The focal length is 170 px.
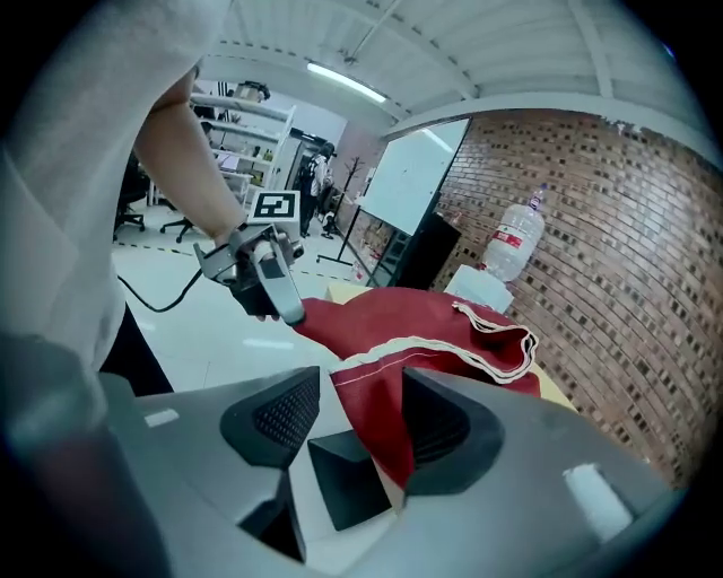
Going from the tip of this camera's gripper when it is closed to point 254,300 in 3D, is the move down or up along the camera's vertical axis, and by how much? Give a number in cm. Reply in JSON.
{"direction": "up", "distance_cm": 3.3}

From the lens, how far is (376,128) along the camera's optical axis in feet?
9.523

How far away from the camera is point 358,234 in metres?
2.289

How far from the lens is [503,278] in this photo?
2.715 feet

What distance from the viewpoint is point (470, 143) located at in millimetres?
1265

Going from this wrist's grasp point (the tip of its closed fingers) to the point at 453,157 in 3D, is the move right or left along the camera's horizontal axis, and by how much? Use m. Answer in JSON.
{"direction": "right", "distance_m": 0.568}

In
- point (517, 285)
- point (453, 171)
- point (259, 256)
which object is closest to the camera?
point (259, 256)

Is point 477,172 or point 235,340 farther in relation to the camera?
point 477,172

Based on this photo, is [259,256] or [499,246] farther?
[499,246]

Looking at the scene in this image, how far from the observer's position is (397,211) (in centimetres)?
124.1

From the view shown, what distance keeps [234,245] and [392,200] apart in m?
1.398

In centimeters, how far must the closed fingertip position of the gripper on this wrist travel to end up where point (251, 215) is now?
21.3

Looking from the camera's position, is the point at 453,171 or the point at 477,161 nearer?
the point at 477,161

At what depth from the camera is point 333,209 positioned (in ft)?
12.879

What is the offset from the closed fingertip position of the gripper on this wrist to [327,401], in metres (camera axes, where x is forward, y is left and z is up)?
(0.686, 0.164, -0.551)

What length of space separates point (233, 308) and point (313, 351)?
746 mm

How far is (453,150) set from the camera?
79.7cm

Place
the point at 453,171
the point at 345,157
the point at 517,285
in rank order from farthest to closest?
the point at 345,157
the point at 453,171
the point at 517,285

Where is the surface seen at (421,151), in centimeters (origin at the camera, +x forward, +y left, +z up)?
(105.9, -47.3, 102.5)

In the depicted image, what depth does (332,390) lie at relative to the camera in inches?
33.90

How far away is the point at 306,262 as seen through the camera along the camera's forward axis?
211.1 centimetres

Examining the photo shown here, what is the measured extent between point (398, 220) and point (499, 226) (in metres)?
0.684

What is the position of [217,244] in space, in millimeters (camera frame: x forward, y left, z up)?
(199, 203, 60)

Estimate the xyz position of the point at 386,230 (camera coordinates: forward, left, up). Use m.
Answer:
(1.668, -0.276, 0.564)

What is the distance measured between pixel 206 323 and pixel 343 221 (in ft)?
10.848

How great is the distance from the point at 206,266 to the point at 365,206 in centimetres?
188.0

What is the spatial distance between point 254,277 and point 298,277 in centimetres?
164.7
